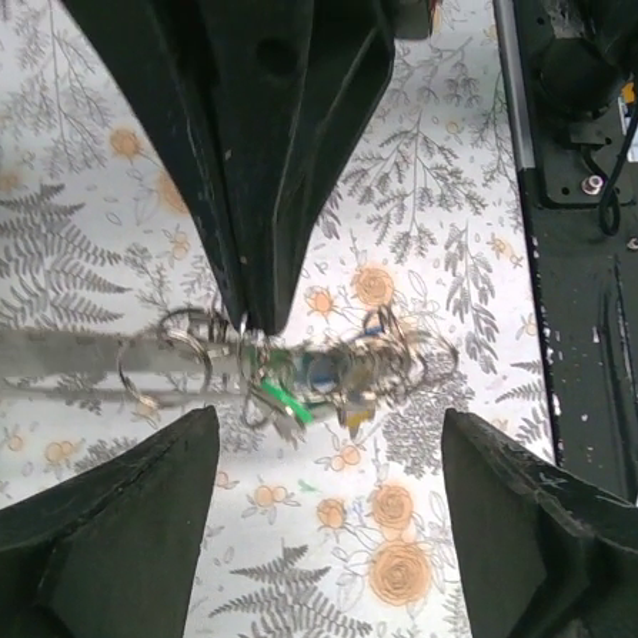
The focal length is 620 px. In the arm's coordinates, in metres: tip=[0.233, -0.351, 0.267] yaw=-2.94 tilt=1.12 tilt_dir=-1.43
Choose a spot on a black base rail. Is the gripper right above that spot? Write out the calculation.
Black base rail: at (583, 286)
Where the gripper would land: (287, 471)
Offset right in the image ≈ 0.211 m
Offset up in the image ≈ 0.131 m
Image right, in the arm's axes = (cos(yaw), sin(yaw)) = (cos(-2.94), sin(-2.94)) = (-0.980, -0.200)
Image up, in the arm's axes = (-sin(yaw), cos(yaw)) = (0.200, -0.980)
Move = offset right · image right + offset up · image up = 0.211 · (-0.980, -0.200) + 0.131 · (0.200, -0.980) = (-0.181, -0.171) m
New position = tip + move = (0.233, -0.351) + (-0.181, -0.171) = (0.052, -0.522) m
Length of the move = √((-0.181)² + (-0.171)²) = 0.249 m
Lined up (within 0.02 m)? 0.249 ≥ 0.02, so no
